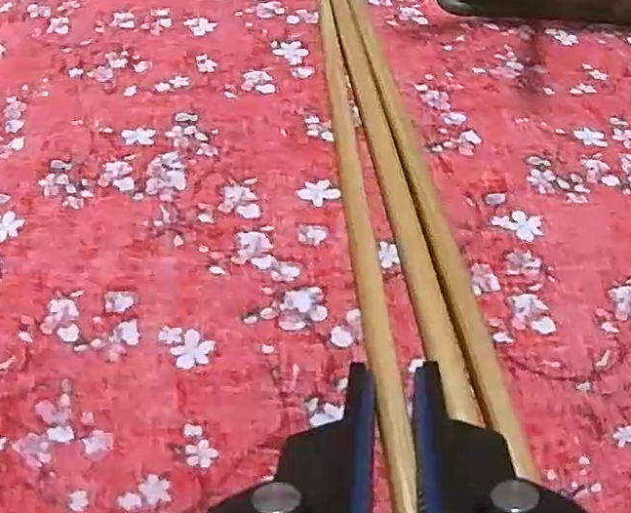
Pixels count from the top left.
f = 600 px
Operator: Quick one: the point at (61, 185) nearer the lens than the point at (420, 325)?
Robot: Nope.
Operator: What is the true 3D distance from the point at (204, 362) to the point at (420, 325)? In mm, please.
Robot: About 52 mm.
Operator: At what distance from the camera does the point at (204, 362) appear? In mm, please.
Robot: About 136 mm.
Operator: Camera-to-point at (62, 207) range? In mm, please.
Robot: About 162 mm.
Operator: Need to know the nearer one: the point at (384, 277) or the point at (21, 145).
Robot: The point at (384, 277).
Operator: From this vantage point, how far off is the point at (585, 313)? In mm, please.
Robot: About 143 mm.
